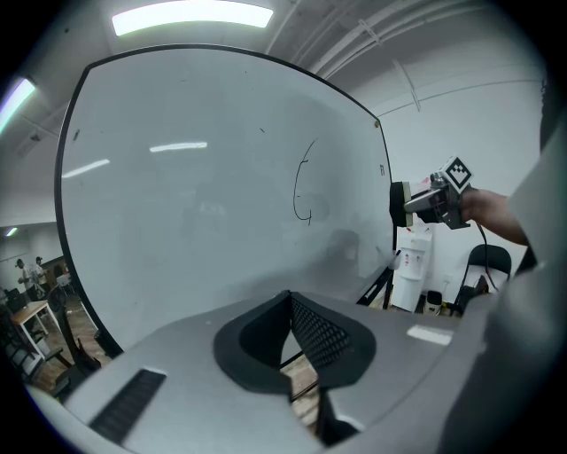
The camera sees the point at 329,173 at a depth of 351 millimetres.
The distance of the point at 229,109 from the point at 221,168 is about 128 millimetres.
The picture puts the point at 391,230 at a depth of 684 millimetres.
